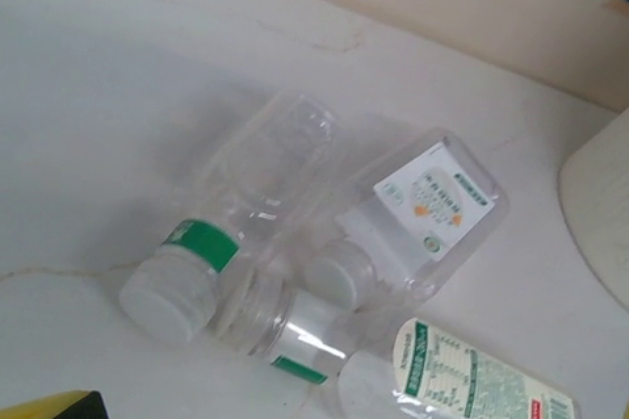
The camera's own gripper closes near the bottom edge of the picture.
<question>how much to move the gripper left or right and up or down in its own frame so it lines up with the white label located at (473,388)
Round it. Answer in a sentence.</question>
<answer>It's 2 inches to the right and 4 inches down.</answer>
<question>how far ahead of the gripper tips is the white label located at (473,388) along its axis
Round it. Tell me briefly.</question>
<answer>Approx. 5 inches.</answer>
